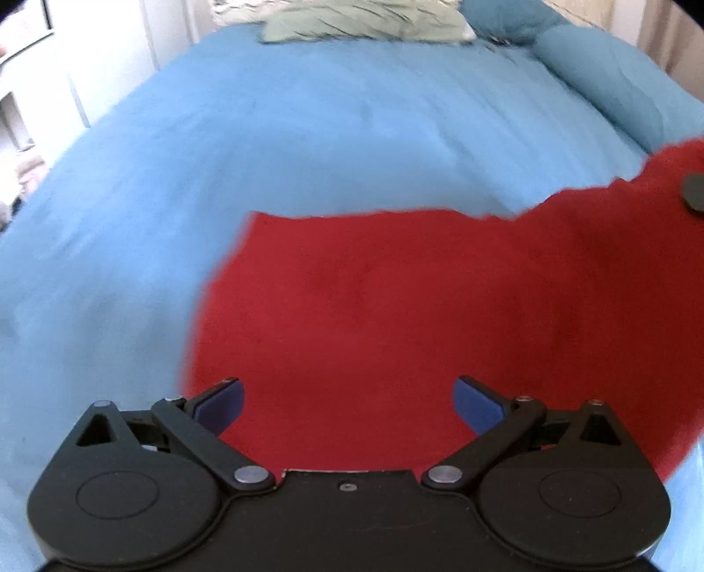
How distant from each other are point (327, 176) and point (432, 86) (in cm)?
35.4

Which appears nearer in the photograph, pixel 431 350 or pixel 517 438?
pixel 517 438

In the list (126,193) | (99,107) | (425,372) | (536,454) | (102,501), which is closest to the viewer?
(102,501)

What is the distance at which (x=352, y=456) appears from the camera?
6.79 inches

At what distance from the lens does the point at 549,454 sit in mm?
61

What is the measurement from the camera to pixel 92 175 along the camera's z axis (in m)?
0.34

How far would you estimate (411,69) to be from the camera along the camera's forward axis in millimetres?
532

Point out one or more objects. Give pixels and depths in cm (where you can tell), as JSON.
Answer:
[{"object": "blue bedspread", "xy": [307, 131], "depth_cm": 36.7}, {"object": "pale patterned pillow", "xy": [364, 17]}]

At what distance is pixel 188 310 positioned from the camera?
0.23 m

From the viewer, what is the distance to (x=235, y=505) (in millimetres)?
51

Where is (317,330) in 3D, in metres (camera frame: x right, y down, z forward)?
(-0.021, 0.017, 0.214)

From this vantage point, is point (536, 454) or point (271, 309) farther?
point (271, 309)

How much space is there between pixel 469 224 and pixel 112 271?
331 millimetres

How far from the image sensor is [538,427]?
82mm

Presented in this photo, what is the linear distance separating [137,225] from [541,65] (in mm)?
1103

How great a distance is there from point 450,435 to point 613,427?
119mm

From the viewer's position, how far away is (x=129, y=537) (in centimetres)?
3.5

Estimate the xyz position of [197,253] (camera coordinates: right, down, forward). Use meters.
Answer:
(-0.130, -0.044, 0.259)
